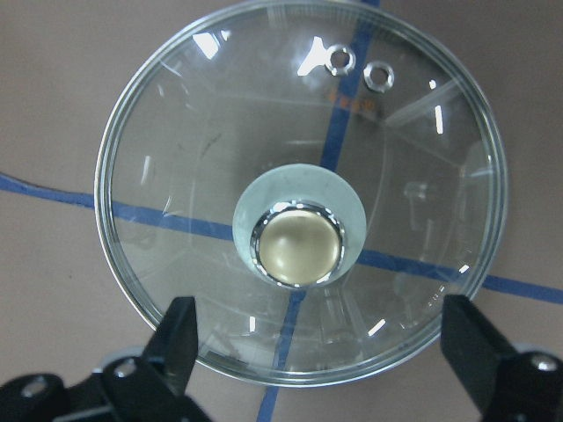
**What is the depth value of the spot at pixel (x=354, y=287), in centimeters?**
~26.6 centimeters

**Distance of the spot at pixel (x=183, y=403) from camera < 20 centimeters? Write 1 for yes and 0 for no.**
1

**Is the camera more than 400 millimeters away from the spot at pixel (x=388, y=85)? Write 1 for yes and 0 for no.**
0

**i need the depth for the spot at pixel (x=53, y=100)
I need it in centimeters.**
~23.5 centimeters

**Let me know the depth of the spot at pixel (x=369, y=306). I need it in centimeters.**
~27.0 centimeters

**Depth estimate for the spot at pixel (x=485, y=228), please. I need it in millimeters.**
~252 millimeters

